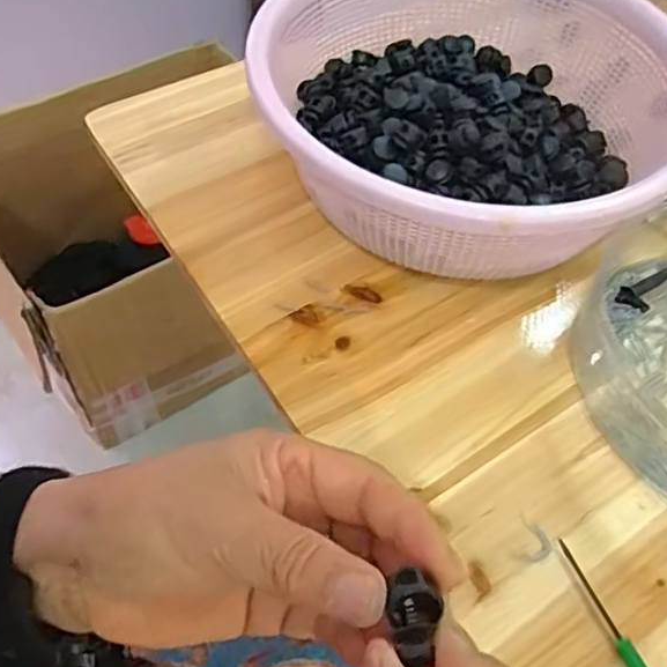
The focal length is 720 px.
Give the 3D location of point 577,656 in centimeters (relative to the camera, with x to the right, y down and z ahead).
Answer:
(11.2, 14.8, 33.3)

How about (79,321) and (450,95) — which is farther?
(79,321)

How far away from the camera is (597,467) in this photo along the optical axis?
1.275 feet

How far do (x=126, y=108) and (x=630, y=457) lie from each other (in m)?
0.430

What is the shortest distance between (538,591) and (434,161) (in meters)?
0.247

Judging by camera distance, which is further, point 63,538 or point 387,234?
point 387,234

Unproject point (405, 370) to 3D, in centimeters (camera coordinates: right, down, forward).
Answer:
(4.2, 2.2, 42.2)

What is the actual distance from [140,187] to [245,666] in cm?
35.3

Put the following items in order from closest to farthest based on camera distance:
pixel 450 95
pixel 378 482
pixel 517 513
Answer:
pixel 378 482, pixel 517 513, pixel 450 95

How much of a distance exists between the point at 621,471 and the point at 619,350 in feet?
0.257

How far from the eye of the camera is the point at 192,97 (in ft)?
1.828

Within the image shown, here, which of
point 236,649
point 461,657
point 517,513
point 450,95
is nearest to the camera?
point 461,657

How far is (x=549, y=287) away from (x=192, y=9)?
121.0 centimetres

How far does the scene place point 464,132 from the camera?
0.428 m

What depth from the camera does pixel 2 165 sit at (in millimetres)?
1199

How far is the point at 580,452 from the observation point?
39.3cm

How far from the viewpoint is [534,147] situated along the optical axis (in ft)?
1.526

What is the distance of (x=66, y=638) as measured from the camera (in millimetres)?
271

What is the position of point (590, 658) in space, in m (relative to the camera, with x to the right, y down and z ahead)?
(0.118, 0.149, 0.333)

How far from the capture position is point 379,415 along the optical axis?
1.323 feet

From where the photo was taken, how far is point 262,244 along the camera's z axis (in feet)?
1.550

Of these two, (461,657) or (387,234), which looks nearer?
(461,657)

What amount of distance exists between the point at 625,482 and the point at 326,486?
0.213m
